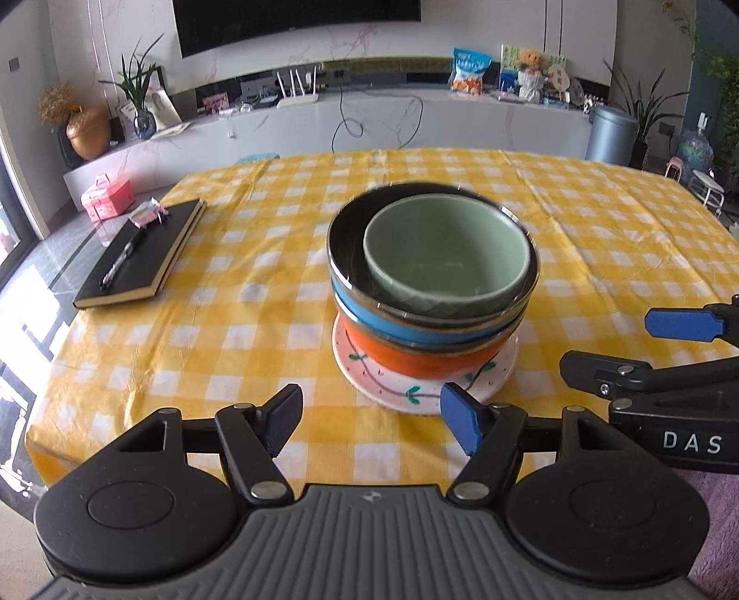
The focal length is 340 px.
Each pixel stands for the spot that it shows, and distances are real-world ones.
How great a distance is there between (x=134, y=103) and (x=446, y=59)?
1703 millimetres

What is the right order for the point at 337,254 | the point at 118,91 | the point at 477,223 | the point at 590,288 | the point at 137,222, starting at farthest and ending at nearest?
the point at 118,91
the point at 137,222
the point at 590,288
the point at 477,223
the point at 337,254

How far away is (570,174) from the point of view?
0.530m

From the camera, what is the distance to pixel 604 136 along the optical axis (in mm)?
1240

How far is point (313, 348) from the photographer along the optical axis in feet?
0.950

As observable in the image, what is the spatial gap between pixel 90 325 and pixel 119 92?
2.012 m

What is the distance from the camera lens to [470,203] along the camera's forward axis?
22.1 cm

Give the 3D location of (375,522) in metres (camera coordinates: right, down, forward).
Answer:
(0.001, 0.037, 0.052)

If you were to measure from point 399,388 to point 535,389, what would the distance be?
0.111 metres

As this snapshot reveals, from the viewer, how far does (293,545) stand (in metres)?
0.045

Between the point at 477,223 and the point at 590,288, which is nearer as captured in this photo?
the point at 477,223

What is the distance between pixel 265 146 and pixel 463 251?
5.234 ft

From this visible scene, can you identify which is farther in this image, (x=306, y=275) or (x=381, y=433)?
(x=306, y=275)

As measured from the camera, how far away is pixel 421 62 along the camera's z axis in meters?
1.444

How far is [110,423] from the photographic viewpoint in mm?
235

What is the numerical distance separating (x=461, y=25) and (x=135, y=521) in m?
1.969

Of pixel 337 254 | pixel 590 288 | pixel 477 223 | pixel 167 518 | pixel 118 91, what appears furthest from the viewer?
pixel 118 91

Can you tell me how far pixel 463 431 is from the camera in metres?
0.111

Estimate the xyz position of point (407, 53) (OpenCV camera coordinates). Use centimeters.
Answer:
(18.6, -129.7, 139.5)

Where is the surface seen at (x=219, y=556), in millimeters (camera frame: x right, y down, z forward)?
(-24, 40, 41)

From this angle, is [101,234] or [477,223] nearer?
[477,223]

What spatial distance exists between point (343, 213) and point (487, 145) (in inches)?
63.60

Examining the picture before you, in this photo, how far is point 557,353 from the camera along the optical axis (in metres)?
0.269
